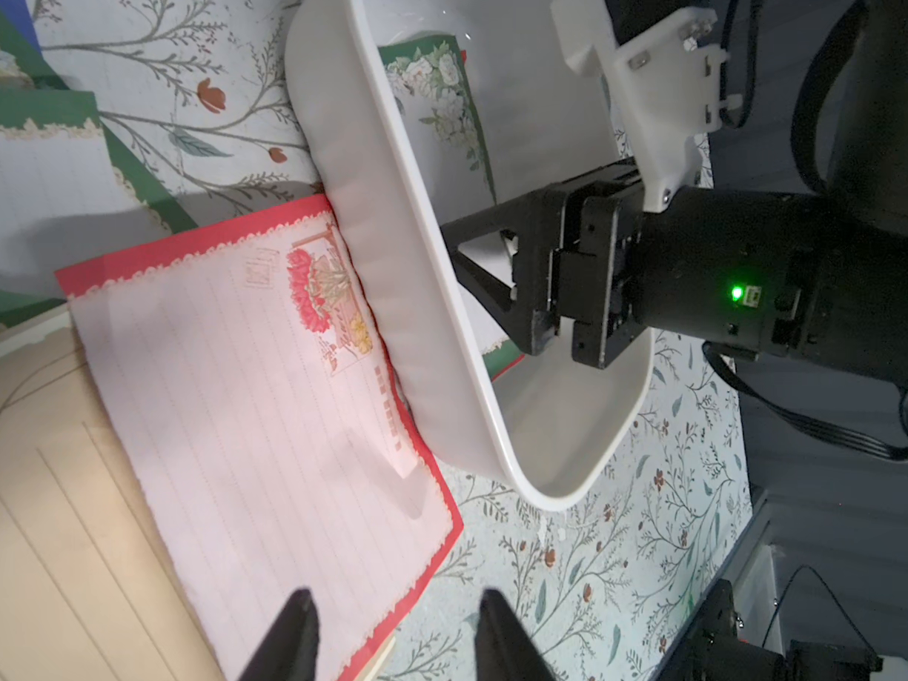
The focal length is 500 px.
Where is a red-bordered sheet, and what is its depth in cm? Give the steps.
Pixel: (283, 463)
Endpoints: (186, 232), (367, 662)
Apparent size = √((367 − 186)² + (662 − 232)²) = 467 px
Actual size ≈ 17.8 cm
Depth = focal length × actual size / apparent size = 500 × 17.8 / 467 = 19.1 cm
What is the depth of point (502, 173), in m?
0.307
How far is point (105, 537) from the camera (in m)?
0.143
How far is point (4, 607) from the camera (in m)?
0.130
